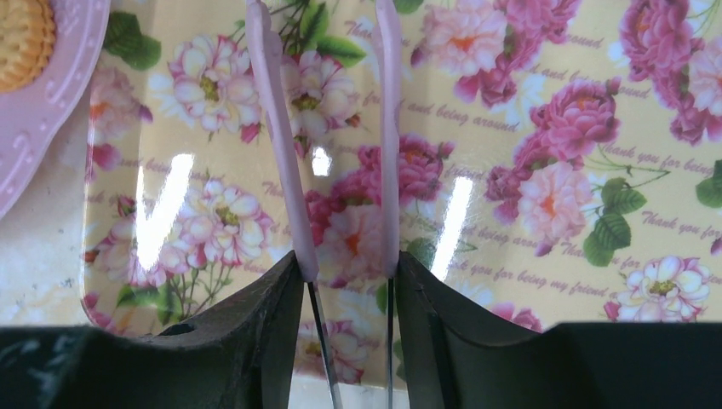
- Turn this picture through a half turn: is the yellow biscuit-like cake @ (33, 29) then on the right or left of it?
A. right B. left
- A
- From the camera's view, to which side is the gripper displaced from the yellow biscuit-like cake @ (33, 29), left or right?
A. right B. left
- A
